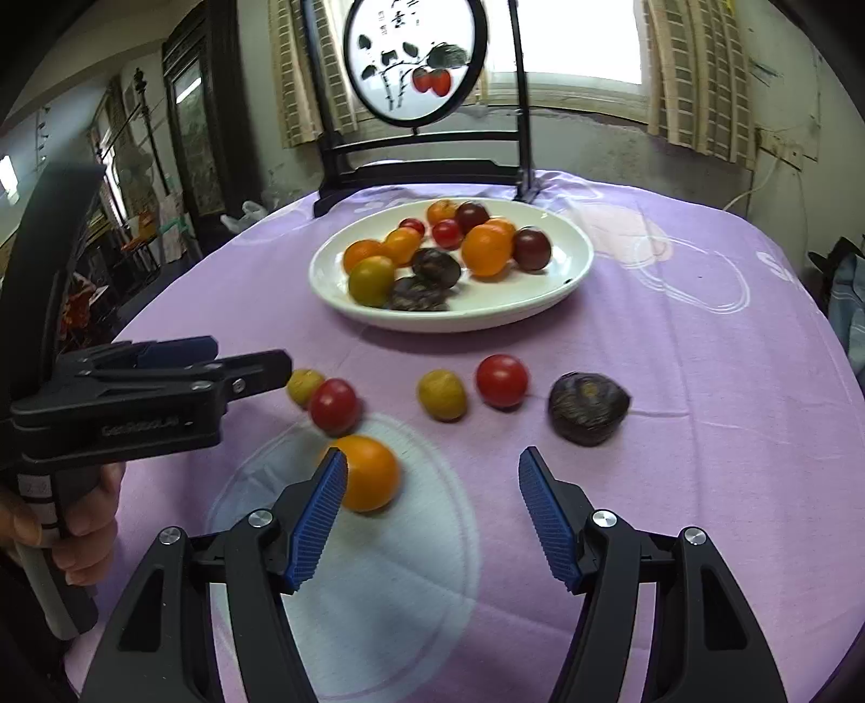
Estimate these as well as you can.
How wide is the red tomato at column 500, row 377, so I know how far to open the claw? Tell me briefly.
roughly 1.1in

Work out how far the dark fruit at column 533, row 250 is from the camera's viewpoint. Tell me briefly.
Around 10.2in.

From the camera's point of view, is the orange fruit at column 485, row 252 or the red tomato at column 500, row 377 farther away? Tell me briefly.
The orange fruit is further away.

